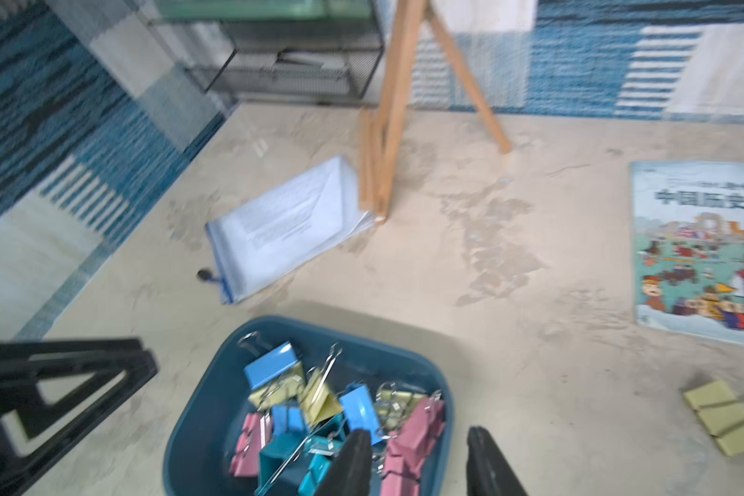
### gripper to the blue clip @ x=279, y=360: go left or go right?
left

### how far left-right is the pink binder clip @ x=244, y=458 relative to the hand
left by 172 mm

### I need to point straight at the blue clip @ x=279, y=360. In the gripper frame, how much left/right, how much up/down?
left by 154 mm / down by 148 mm

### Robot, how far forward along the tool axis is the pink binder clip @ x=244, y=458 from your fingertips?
roughly 135 mm

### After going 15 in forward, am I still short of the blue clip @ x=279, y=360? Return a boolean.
false

